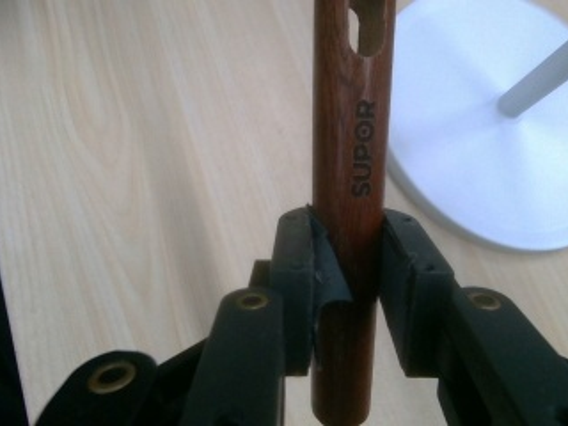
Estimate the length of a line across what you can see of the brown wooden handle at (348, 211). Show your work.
Real size ≈ 1.6 cm
Edge pixels: (317, 211), (383, 212)
Size in the image = √((383 - 317)² + (212 - 211)²) = 66 px
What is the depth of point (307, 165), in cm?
24.7
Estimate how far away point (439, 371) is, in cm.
7.7
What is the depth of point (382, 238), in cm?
9.5
